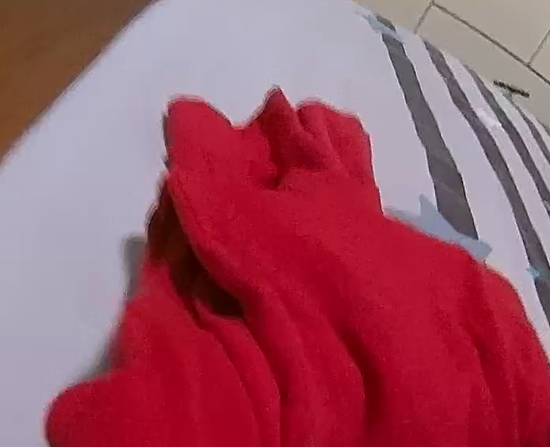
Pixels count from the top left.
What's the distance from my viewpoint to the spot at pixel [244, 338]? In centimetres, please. Approximately 13 centimetres
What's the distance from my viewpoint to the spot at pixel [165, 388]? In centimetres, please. Approximately 11 centimetres
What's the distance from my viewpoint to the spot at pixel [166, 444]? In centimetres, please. Approximately 9 centimetres
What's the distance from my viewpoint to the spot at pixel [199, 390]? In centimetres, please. Approximately 11 centimetres
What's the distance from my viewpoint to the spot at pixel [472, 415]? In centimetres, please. Approximately 13 centimetres
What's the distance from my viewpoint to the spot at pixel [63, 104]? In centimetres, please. Approximately 28 centimetres
